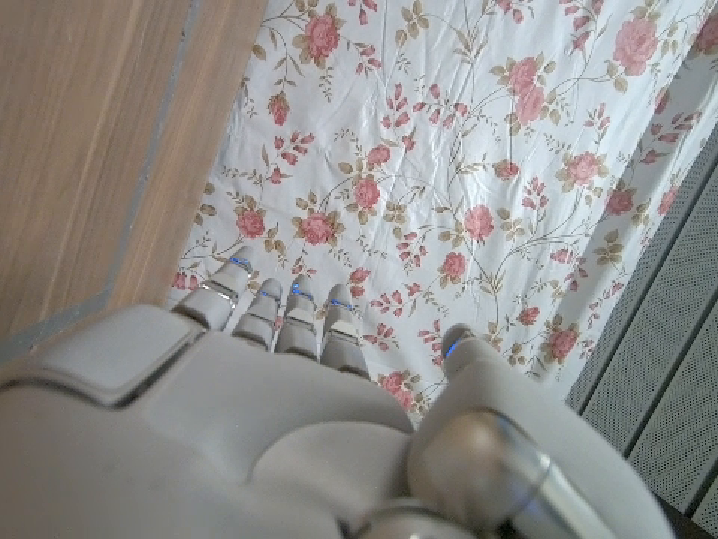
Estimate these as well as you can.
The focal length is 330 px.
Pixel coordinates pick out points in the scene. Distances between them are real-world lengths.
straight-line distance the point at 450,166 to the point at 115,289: 57.2 centimeters.
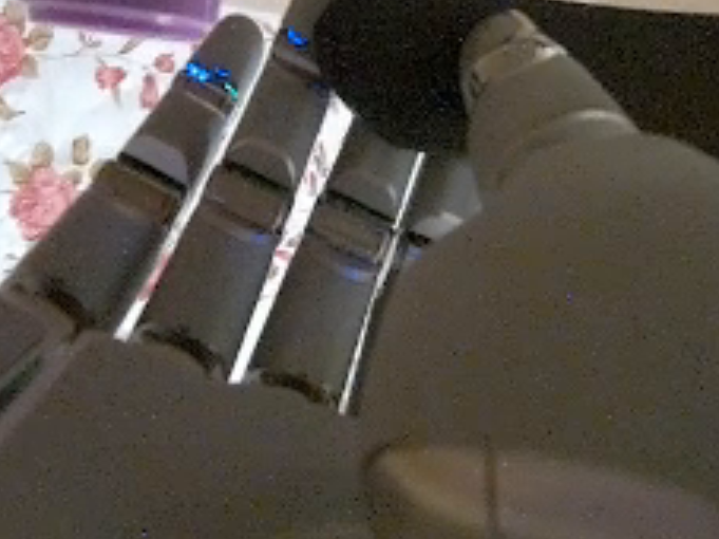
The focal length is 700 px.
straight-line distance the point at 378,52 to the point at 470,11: 1.8 centimeters.
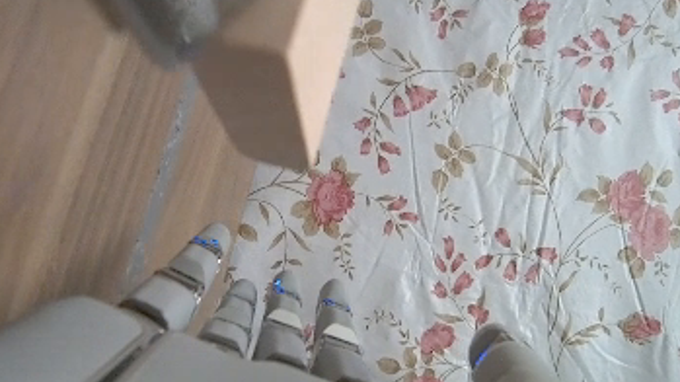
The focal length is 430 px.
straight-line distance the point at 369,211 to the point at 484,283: 15.9 centimeters.
